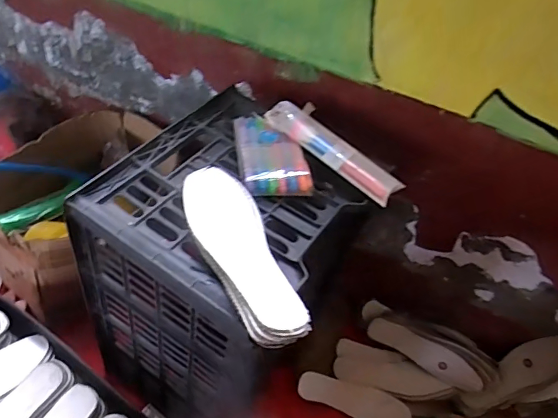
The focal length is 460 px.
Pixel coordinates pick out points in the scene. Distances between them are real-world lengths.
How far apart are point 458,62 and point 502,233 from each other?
288 mm

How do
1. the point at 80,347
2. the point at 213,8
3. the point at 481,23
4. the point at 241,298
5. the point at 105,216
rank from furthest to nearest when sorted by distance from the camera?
the point at 80,347 > the point at 213,8 > the point at 481,23 > the point at 105,216 > the point at 241,298

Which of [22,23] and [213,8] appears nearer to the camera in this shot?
[213,8]

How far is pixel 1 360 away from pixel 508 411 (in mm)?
949

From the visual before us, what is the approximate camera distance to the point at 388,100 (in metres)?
0.736

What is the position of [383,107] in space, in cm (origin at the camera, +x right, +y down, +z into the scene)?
(15.7, -15.5, 74.9)

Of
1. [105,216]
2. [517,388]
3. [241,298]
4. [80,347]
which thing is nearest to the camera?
[241,298]

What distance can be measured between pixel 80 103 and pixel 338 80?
2.091ft

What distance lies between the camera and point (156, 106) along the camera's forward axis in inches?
36.86

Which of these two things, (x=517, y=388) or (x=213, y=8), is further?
(x=517, y=388)

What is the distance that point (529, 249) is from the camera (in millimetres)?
781

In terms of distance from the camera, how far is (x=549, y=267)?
0.790 m

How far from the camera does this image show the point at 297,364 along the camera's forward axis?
0.901 metres

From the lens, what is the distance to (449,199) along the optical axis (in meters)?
0.793

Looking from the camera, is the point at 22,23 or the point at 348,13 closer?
the point at 348,13

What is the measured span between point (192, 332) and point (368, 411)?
0.494m

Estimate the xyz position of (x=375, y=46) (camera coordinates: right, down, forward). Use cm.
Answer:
(13.3, -23.0, 69.5)

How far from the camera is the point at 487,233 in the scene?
31.63 inches

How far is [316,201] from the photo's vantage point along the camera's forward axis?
0.588 metres

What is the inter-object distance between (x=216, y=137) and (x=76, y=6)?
1.591 ft

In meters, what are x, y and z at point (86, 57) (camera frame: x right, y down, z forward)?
(-0.409, -0.318, 0.941)

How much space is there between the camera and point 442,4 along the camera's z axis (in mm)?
652

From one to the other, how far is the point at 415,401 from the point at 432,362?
0.084m
